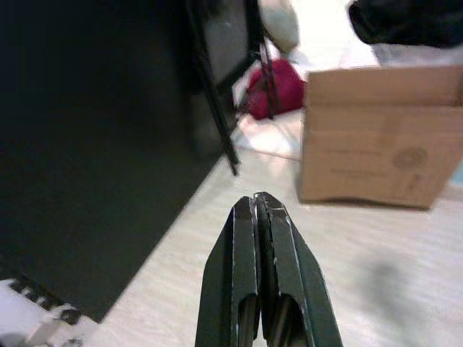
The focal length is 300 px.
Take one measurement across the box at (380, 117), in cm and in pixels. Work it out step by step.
Actual span ≈ 40.9 cm
Edges: (380, 68), (380, 203)
Span in pixels = 203 − 68 = 135 px
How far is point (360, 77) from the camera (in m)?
0.853
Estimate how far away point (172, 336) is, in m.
0.784
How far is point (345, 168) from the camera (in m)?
0.864
